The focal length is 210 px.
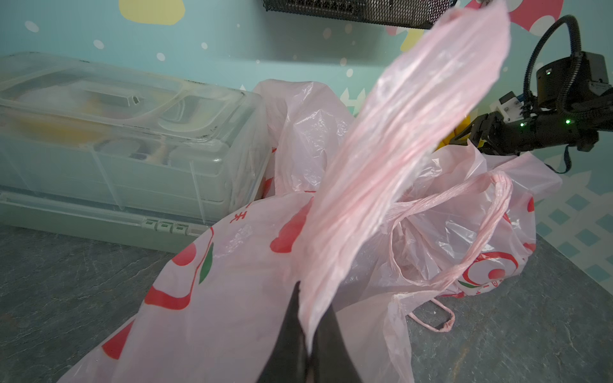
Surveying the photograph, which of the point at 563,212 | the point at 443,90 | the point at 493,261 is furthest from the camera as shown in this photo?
the point at 563,212

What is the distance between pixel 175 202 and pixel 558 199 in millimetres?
855

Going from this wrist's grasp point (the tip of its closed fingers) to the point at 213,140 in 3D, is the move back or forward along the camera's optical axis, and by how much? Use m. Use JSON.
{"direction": "forward", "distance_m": 0.163}

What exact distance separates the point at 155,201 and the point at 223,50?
1.236 feet

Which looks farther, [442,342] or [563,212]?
[563,212]

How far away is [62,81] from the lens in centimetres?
31.8

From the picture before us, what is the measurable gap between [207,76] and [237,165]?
1.095 feet

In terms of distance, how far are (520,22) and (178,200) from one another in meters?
0.89

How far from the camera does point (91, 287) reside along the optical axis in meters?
0.32

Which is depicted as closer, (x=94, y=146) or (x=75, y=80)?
(x=94, y=146)

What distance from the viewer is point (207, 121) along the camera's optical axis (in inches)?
11.40

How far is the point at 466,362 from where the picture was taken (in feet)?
1.04

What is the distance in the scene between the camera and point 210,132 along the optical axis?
270 millimetres

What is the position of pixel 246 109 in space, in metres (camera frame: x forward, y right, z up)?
(0.341, -0.100, 0.114)

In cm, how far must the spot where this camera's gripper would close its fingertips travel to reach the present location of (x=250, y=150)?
28.3

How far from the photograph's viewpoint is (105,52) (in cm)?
42.2

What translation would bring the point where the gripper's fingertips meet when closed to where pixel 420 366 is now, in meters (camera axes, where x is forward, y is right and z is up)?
(0.210, 0.159, -0.192)

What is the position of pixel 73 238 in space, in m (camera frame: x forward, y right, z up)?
(0.368, -0.407, -0.085)

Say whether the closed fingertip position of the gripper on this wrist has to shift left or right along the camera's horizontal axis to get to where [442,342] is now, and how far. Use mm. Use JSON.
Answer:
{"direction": "right", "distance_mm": 206}

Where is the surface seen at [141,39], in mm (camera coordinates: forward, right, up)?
(429, -337, 275)

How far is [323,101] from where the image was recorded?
15.49 inches

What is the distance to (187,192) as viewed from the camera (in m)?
0.25

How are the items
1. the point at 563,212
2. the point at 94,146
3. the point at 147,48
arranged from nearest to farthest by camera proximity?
the point at 94,146, the point at 147,48, the point at 563,212

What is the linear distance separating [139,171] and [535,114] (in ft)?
1.90

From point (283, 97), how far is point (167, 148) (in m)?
0.23

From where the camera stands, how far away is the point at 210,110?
12.29 inches
